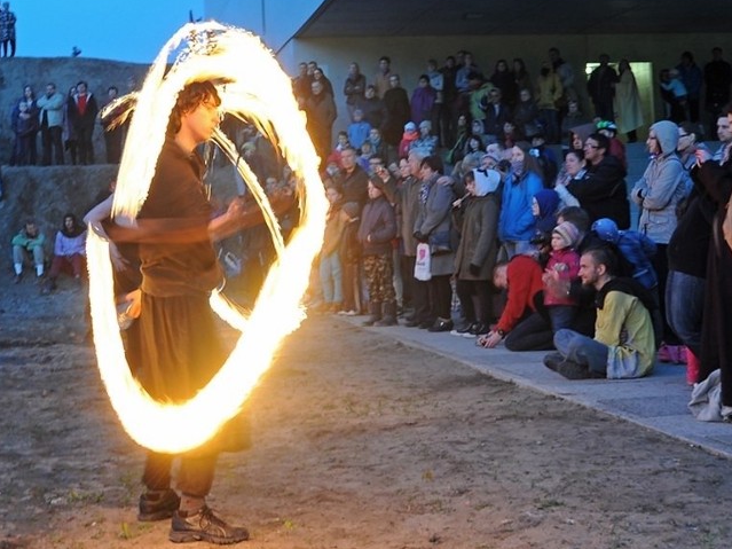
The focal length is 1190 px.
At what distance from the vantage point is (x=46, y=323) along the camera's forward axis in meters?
19.8

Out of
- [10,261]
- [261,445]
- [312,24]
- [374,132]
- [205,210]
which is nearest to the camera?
[205,210]

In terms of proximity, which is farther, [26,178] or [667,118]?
[26,178]

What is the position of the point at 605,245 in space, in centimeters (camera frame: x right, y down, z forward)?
(203, -24, 1008)

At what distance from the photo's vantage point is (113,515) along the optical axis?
6.24 metres

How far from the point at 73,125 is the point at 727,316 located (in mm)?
25636

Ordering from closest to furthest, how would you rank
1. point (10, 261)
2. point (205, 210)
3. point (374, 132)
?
point (205, 210) → point (374, 132) → point (10, 261)

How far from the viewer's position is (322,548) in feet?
17.9

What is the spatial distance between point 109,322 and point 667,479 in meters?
3.01

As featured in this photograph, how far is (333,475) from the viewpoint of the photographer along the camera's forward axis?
6942 millimetres

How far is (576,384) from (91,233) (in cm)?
499

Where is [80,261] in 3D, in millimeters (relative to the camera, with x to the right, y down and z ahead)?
(-6652, -295, 28177)

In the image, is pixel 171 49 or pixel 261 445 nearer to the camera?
pixel 171 49

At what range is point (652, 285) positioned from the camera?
1025cm

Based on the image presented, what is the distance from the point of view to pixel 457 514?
19.3 ft

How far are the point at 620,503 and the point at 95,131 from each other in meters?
32.4

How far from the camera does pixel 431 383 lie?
1039 centimetres

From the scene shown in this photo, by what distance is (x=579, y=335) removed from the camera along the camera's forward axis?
33.0 ft

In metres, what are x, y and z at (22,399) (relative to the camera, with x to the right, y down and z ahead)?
(-3.02, 1.10, 10.66)

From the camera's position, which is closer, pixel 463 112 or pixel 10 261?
pixel 463 112

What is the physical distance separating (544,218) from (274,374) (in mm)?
3190

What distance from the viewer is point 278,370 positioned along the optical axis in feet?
39.2

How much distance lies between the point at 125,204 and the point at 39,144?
3235 cm
